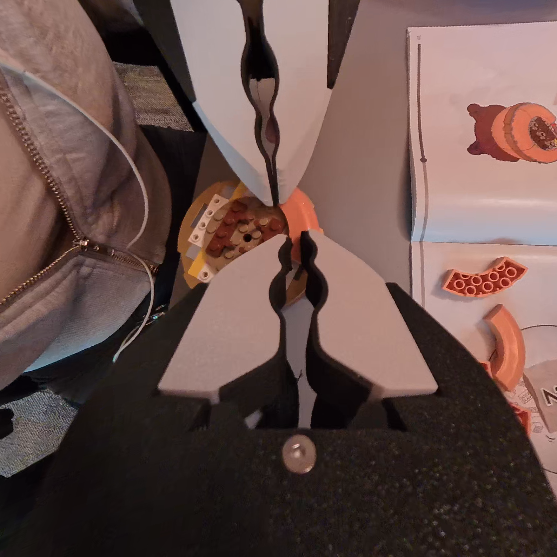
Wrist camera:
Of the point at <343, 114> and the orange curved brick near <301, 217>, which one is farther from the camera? The point at <343, 114>
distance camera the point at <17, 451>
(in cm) ~100.0 cm
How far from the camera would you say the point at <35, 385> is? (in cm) ~41.5 cm
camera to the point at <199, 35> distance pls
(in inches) ~4.3 in
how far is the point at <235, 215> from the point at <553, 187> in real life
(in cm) ~22.3 cm
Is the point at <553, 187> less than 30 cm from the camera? Yep
